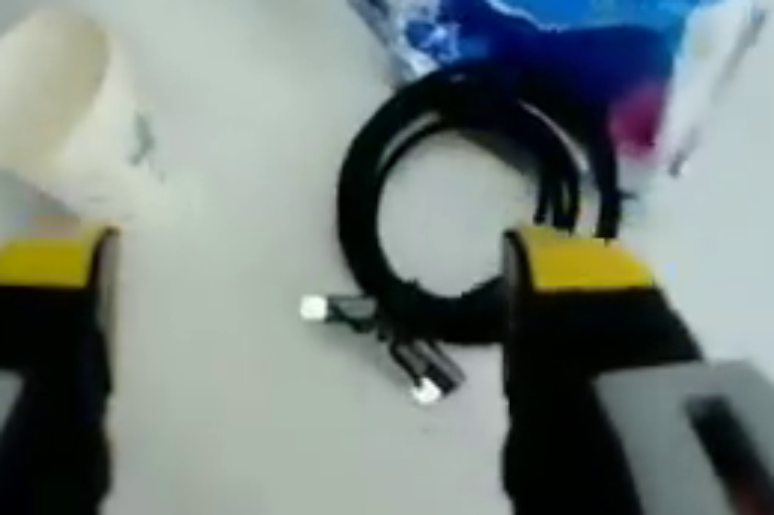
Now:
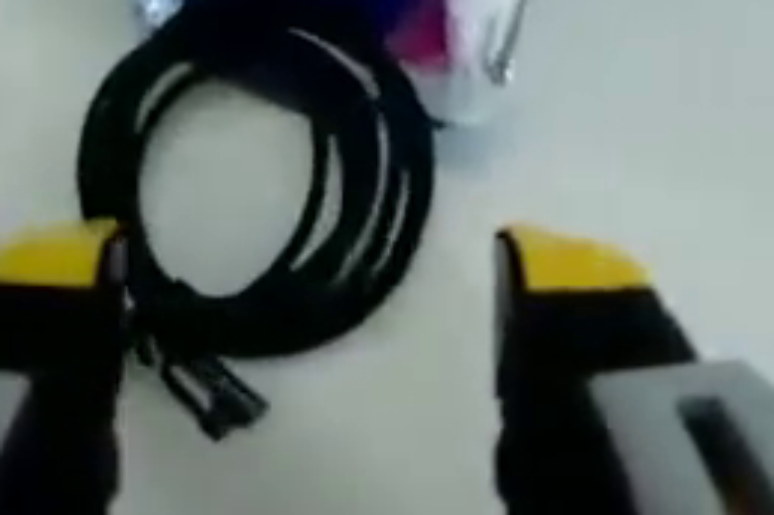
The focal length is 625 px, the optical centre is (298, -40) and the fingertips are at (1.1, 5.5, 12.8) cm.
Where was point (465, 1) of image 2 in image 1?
[668, 117]
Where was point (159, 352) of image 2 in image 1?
[390, 333]
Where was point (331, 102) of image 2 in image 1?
[556, 170]
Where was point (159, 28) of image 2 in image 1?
[414, 82]
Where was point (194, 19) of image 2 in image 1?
[445, 81]
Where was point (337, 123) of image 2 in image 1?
[556, 185]
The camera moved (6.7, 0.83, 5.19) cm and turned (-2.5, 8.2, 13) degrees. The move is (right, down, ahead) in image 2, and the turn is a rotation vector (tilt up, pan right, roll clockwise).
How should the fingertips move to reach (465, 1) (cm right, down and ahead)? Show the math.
In image 1: (668, 117)
Lens distortion: too large to triangulate
Depth ≈ 14.5 cm
Right of the camera = (x - centre x) × depth / focal length = (465 - 298) × 14.5 / 625 = 3.9 cm
Down from the camera = (y - centre y) × depth / focal length = (1 - (-40)) × 14.5 / 625 = 1.0 cm
Offset = (right, down, depth) - fingertips = (3.9, 1.0, 14.5) - (1.1, 5.5, 12.8) = (2.8, -4.5, 1.7) cm
Would closing now pinch that exact spot? no
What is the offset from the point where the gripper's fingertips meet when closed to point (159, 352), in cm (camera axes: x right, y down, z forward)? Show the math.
In image 1: (390, 333)
Lens distortion: too large to triangulate
Depth ≈ 13.7 cm
Right of the camera ≈ -3.7 cm
Down from the camera ≈ 10.3 cm
Offset = (right, down, depth) - fingertips = (-3.7, 10.3, 13.7) - (1.1, 5.5, 12.8) = (-4.8, 4.8, 0.9) cm
Would closing now pinch that exact spot? no
